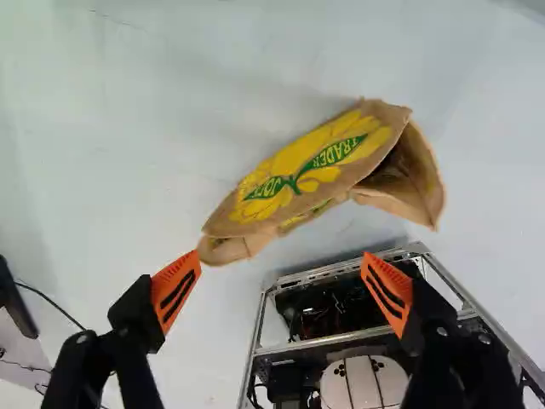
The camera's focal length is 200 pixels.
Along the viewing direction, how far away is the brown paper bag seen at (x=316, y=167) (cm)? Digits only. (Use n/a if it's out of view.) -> 39.0
